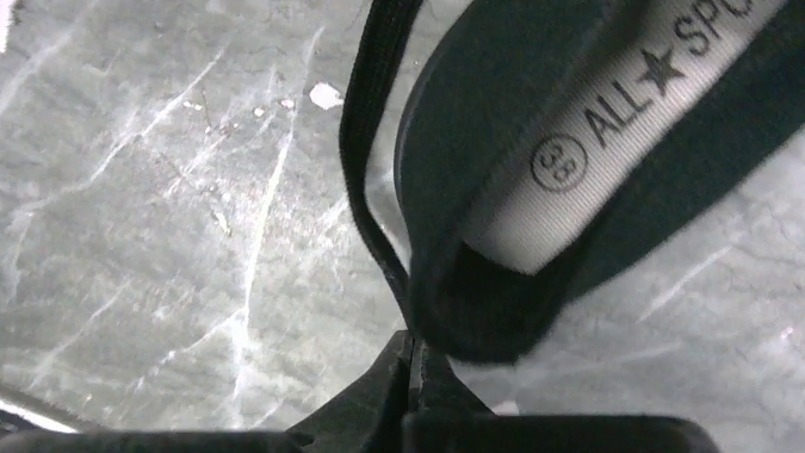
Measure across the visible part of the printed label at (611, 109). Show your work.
Physical span ≈ 2.1 cm
Edge pixels: (581, 82), (653, 146)
Apparent span = √((653 − 581)² + (146 − 82)²) = 96 px
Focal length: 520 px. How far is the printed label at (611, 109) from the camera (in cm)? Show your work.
Distance from the camera = focal length × physical span ÷ apparent span = 520 × 2.1 ÷ 96 = 11.4 cm
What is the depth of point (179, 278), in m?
0.154
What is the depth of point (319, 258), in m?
0.149
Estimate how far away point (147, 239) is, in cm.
15.0
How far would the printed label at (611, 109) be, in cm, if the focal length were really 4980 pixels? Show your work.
Distance from the camera = focal length × physical span ÷ apparent span = 4980 × 2.1 ÷ 96 = 108.9 cm
